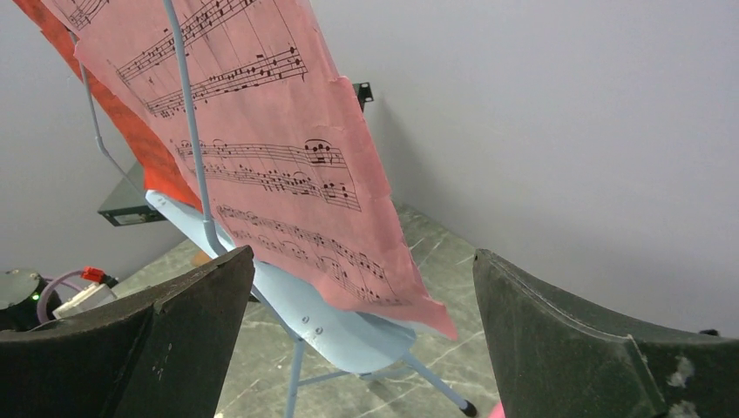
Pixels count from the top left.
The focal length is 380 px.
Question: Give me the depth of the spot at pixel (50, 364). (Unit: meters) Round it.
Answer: 0.06 meters

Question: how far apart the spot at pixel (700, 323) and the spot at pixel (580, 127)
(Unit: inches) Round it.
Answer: 12 inches

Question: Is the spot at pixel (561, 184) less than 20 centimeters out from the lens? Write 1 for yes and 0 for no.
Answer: 0

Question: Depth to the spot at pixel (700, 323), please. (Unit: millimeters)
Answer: 496 millimeters

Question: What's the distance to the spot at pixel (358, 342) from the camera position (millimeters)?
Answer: 213 millimeters

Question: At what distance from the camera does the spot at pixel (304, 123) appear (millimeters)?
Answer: 133 millimeters

